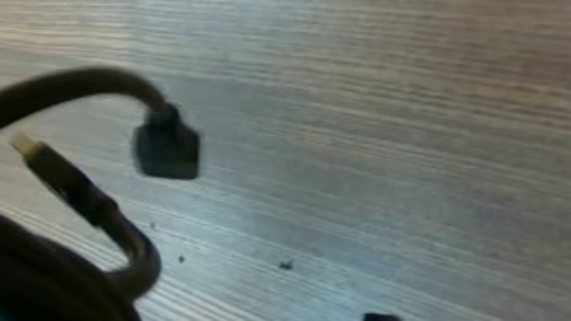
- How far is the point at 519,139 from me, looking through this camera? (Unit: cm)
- Around 23.1 centimeters
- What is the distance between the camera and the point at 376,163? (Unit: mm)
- Around 264 millimeters
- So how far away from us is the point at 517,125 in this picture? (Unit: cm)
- Around 23.0 centimeters
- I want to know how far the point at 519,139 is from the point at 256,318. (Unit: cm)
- Around 16.7 centimeters
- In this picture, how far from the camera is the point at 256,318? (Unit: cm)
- Around 32.7 centimeters
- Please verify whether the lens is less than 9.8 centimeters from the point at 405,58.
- No
